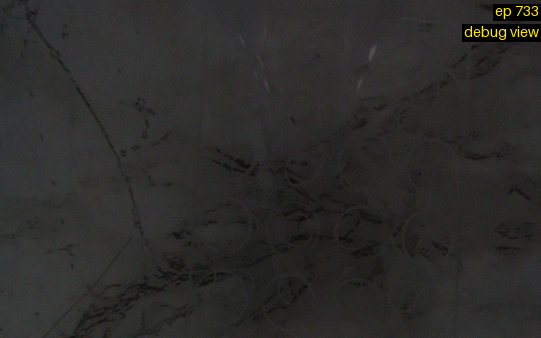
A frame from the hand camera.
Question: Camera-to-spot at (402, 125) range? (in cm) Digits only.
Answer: 13.8

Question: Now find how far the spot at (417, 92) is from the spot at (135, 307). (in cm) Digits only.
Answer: 12.5

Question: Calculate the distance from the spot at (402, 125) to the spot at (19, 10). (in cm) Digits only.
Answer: 14.3

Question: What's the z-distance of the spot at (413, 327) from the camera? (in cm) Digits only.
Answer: 12.8

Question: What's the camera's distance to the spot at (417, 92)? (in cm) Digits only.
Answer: 13.9

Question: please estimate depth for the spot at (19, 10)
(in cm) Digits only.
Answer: 16.0

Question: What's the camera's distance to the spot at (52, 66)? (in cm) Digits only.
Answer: 15.6

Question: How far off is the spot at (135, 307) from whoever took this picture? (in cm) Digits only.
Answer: 14.1

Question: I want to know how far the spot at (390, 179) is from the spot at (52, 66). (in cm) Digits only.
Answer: 12.7

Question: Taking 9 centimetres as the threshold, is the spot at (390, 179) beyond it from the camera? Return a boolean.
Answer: true

